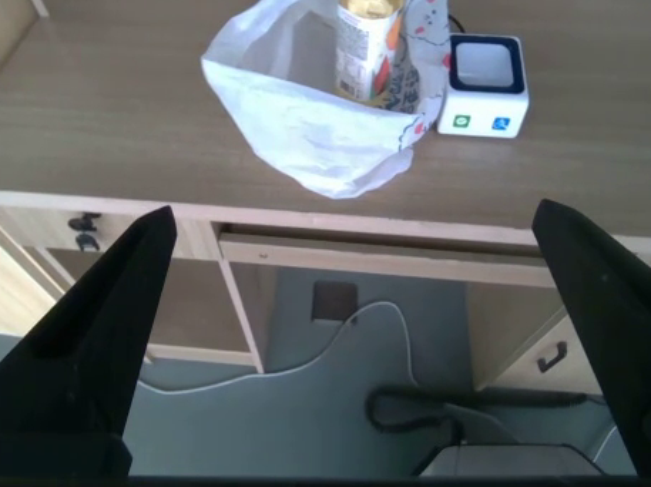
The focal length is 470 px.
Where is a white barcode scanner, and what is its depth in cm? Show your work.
Location: (485, 108)
Edge pixels: (481, 136), (488, 36)
Size in the image = √((488 - 481)² + (136 - 36)²) = 100 px
Real size ≈ 12.2 cm
Depth = focal length × real size / size in the image = 470 × 12.2 / 100 = 57.3 cm
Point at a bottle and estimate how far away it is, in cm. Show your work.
Location: (371, 4)
Edge pixels: (337, 34), (398, 42)
Size in the image = √((398 - 337)² + (42 - 34)²) = 62 px
Real size ≈ 6.9 cm
Depth = focal length × real size / size in the image = 470 × 6.9 / 62 = 52.3 cm
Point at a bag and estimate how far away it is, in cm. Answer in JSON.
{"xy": [335, 143], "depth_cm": 46.9}
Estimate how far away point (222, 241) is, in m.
0.60
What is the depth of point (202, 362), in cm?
114.5
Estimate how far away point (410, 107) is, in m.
0.56
